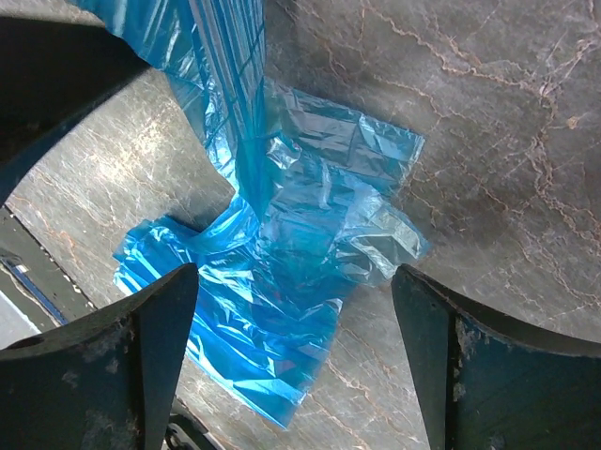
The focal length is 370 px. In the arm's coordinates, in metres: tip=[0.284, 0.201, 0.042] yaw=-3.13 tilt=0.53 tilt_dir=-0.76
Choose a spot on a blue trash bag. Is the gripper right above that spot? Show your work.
Blue trash bag: pixel (310, 229)
Spot straight below the gripper: (313, 240)
Offset right in the picture ≈ -0.002 m
Offset up in the picture ≈ 0.005 m
Picture right, in the arm's axes = (cos(yaw), sin(yaw)) = (cos(-3.13), sin(-3.13)) = (-1.000, -0.012)
Picture up, in the arm's axes = (-sin(yaw), cos(yaw)) = (0.012, -1.000)
Move = offset right × picture right + offset up × picture up = -0.002 × (-1.000, -0.012) + 0.005 × (0.012, -1.000) = (0.002, -0.005) m
New position = tip + move = (0.284, 0.201) + (0.002, -0.005) = (0.286, 0.196) m
Distance to move = √(0.002² + (-0.005)²) = 0.005 m
Lined up (within 0.02 m)? 0.005 < 0.02, so yes
